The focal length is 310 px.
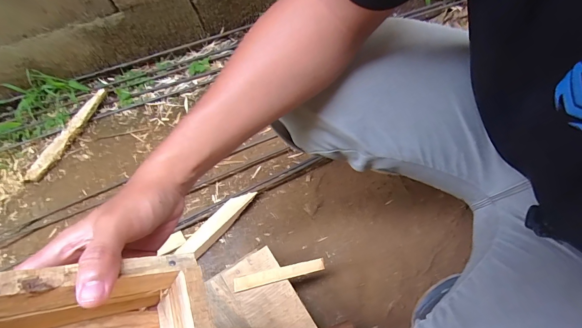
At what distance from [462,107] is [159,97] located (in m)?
0.73

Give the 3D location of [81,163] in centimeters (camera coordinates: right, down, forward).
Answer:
(-53.8, -0.2, 78.8)

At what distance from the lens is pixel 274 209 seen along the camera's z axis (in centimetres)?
67.4

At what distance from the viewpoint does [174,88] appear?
32.70 inches

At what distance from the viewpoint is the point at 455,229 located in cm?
60.7

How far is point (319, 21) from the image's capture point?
0.945 feet

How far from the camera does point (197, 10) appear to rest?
0.74 metres

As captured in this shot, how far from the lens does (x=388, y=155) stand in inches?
15.46

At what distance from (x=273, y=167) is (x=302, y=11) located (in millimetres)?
465

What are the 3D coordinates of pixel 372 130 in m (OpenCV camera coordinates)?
(0.100, -0.041, 0.377)

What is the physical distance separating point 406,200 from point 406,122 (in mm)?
309

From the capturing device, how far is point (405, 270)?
1.944 ft

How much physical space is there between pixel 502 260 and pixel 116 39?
87.7 centimetres

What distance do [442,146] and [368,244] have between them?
0.955 ft

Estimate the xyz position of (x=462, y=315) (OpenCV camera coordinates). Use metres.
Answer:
(0.166, 0.147, 0.298)

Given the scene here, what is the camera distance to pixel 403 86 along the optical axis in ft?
1.19

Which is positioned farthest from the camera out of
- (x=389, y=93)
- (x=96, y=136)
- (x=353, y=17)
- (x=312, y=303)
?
(x=96, y=136)

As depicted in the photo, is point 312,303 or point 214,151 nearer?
point 214,151

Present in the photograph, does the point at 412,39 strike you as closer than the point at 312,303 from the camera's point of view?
Yes

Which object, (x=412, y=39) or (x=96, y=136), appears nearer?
(x=412, y=39)

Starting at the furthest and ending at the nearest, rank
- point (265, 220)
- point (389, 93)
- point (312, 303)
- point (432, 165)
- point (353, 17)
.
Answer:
1. point (265, 220)
2. point (312, 303)
3. point (432, 165)
4. point (389, 93)
5. point (353, 17)

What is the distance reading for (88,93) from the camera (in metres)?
0.82

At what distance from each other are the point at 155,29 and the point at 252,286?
0.65m
